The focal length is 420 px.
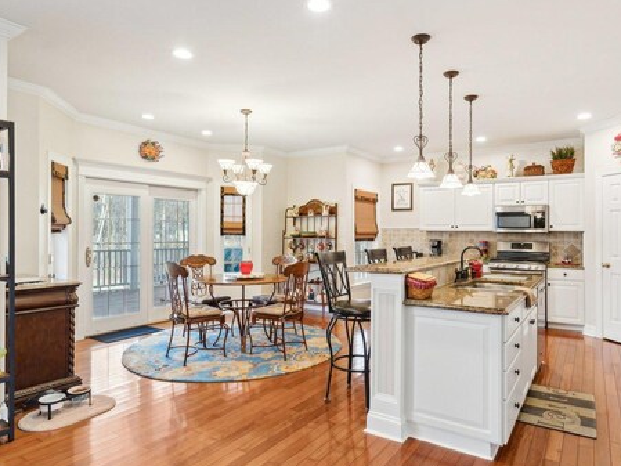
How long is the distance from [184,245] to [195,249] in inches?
6.9

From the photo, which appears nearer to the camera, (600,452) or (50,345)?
(600,452)

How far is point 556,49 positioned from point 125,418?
165 inches

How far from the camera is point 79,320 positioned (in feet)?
17.4

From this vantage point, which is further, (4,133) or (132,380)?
(132,380)

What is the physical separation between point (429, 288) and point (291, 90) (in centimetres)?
250

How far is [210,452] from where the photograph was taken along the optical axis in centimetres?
260

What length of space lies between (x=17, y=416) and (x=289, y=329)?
3.18 m

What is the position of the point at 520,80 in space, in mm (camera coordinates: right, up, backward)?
(1934, 1398, -3735)

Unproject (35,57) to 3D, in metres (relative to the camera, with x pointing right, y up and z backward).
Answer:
(-2.22, 1.42, -3.48)

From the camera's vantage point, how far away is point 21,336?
3.26m

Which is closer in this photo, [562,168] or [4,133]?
[4,133]

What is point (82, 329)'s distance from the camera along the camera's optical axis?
17.5 ft

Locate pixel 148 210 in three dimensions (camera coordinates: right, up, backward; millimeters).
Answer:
(-2262, 316, -6009)

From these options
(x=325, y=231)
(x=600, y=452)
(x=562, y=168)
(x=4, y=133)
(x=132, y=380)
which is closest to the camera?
(x=600, y=452)

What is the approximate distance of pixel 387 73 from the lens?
143 inches

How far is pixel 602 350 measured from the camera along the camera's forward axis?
4562mm

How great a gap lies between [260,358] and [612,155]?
4.74 meters

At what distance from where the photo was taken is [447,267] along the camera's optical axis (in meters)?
3.47

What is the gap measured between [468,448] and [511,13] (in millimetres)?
2725

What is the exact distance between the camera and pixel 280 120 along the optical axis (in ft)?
17.3

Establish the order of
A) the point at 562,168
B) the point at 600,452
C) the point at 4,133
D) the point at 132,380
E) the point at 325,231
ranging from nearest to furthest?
the point at 600,452, the point at 4,133, the point at 132,380, the point at 562,168, the point at 325,231

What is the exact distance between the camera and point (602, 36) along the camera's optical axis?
2.84 metres
